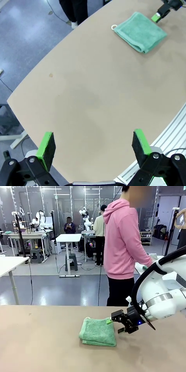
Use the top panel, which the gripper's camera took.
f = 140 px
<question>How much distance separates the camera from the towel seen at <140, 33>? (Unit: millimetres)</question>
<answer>approximately 578 millimetres</answer>
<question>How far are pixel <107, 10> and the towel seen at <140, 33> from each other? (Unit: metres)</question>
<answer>approximately 0.214 metres</answer>
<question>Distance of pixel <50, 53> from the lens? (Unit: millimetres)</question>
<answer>approximately 631 millimetres</answer>
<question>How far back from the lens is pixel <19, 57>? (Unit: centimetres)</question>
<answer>approximately 176.0 centimetres</answer>
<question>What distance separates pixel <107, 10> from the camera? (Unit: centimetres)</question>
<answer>approximately 63.6 centimetres</answer>
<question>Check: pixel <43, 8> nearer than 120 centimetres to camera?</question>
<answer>nope</answer>
